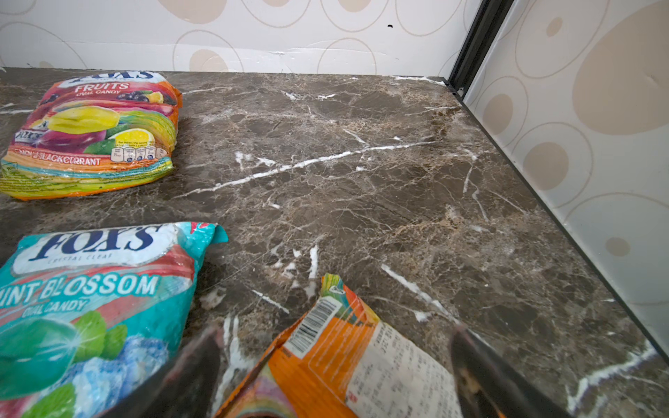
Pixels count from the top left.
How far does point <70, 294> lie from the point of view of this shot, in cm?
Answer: 12
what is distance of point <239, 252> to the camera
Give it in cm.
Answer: 18
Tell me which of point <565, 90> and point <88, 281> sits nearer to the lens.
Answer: point <88, 281>
